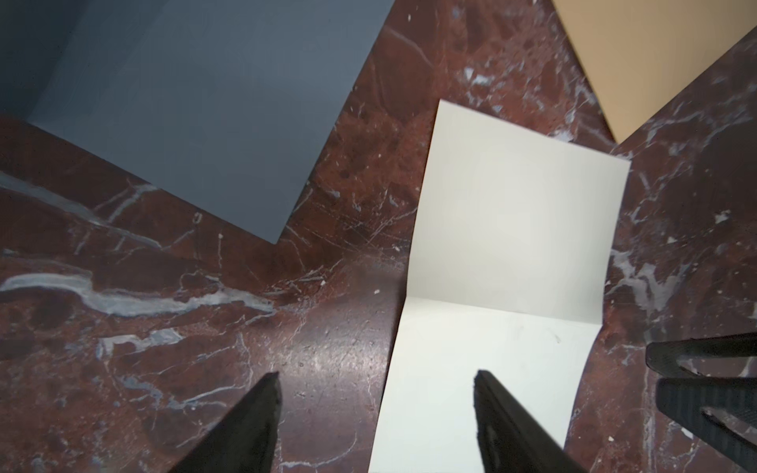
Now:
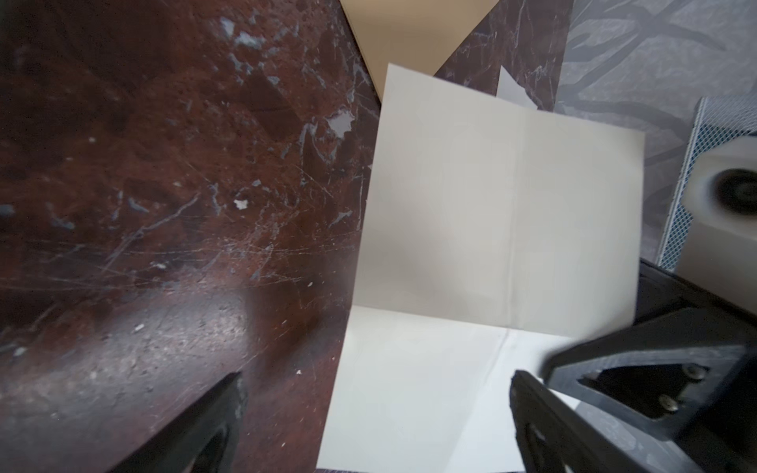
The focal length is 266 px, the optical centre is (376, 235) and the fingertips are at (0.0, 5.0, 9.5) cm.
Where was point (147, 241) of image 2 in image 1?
[393, 228]
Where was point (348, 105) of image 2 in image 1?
[567, 125]
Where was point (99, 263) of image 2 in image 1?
[366, 237]
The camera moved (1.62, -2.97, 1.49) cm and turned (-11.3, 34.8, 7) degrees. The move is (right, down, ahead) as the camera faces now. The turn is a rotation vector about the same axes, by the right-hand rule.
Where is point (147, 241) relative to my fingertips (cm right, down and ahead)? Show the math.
In image 1: (393, 228)
Lens distortion: small
With the camera's turn undone = (393, 228) rotated by (11.3, -34.8, -7) degrees = (208, 176)
Shift in y = 176 − 241 = -65 px
Pixels from centre = 176 − 235 = -59 px
Depth = (focal length × move down − pixels from centre × move ahead) ÷ shift = (266 × (-2.97) − (-59) × 1.49) ÷ (-65) = (-790.02 − (-87.91)) ÷ (-65) = -702.11 ÷ (-65) = 10.8 cm
Right of the camera = (x − centre x) × depth ÷ focal length = (147 − 376) × 10.8 ÷ 266 = -9.3 cm
Down from the camera = (y − centre y) × depth ÷ focal length = (241 − 235) × 10.8 ÷ 266 = 0.2 cm
Offset = (right, down, depth) − fingertips = (-9.3, 0.2, 10.8) − (0.0, 5.0, 9.5) = (-9.3, -4.8, 1.3) cm
If I closed now, would that point be between the fingertips? no
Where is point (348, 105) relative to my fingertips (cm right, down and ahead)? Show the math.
In image 1: (567, 125)
Lens distortion: small
With the camera's turn undone = (567, 125) rotated by (11.3, -34.8, -7) degrees = (372, 74)
Shift in y = 74 − 105 = -31 px
Pixels from centre = 74 − 235 = -161 px
Depth = (focal length × move down − pixels from centre × move ahead) ÷ shift = (266 × (-2.97) − (-161) × 1.49) ÷ (-31) = (-790.02 − (-239.89)) ÷ (-31) = -550.13 ÷ (-31) = 17.7 cm
Right of the camera ≈ -1.9 cm
Down from the camera ≈ -8.1 cm
Offset = (right, down, depth) − fingertips = (-1.9, -8.1, 17.7) − (0.0, 5.0, 9.5) = (-1.9, -13.1, 8.2) cm
If I closed now, would that point be between the fingertips? no
